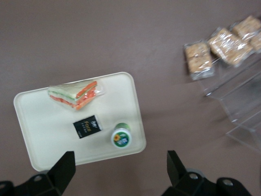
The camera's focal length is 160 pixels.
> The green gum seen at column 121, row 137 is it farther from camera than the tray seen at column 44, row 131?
nope
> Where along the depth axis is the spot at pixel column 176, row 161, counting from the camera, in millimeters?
about 118 millimeters
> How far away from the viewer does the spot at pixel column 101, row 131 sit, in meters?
about 0.515 meters
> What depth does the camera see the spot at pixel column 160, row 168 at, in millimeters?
about 535 millimeters
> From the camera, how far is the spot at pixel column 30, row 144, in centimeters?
about 51.5 centimeters
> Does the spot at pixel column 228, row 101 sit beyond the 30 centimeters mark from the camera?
yep
